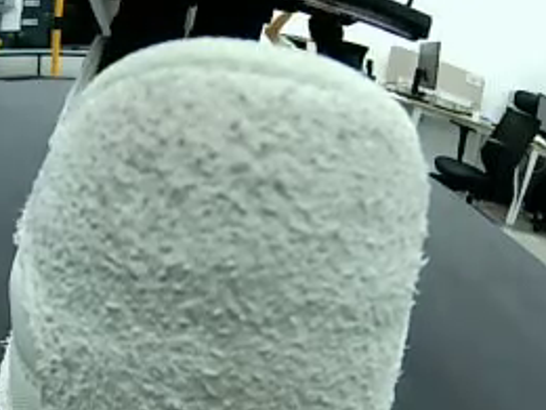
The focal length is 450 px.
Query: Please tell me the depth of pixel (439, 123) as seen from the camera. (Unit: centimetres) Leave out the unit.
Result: 354.2
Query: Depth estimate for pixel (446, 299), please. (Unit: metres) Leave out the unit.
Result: 0.268
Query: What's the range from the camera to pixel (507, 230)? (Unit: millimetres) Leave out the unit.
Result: 3375
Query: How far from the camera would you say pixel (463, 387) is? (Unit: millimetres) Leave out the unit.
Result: 187
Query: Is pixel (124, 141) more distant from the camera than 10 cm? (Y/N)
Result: N
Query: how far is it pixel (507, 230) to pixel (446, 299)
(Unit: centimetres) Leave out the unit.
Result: 363.2
